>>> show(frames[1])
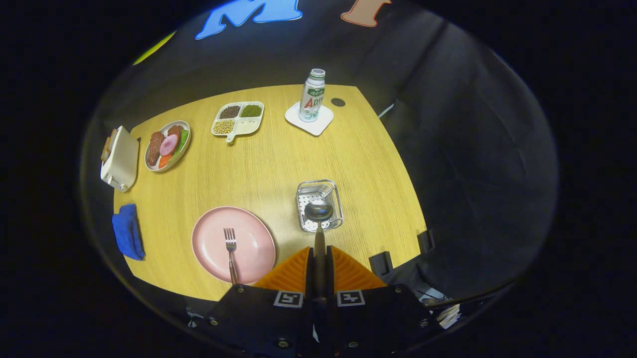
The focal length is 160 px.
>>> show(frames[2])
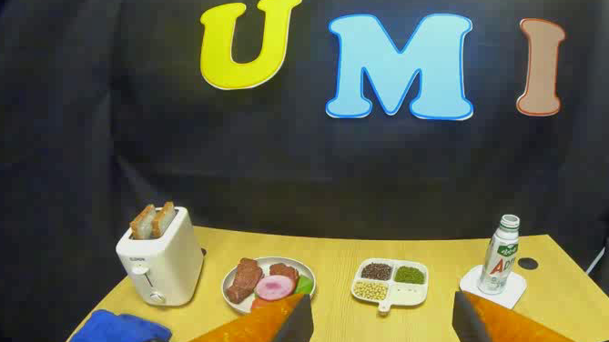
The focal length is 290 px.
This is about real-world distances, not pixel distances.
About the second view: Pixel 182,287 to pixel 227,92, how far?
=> I get 53.5 cm.
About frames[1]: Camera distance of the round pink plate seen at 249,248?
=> The depth is 29.7 cm.
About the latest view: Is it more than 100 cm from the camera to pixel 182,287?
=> no
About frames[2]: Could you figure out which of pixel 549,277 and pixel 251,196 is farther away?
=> Pixel 251,196 is the more distant one.
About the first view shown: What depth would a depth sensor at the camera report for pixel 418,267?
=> Around 116.5 cm.
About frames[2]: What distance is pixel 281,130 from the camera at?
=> 72.7 cm, roughly.
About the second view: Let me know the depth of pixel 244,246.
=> 75.9 cm, roughly.
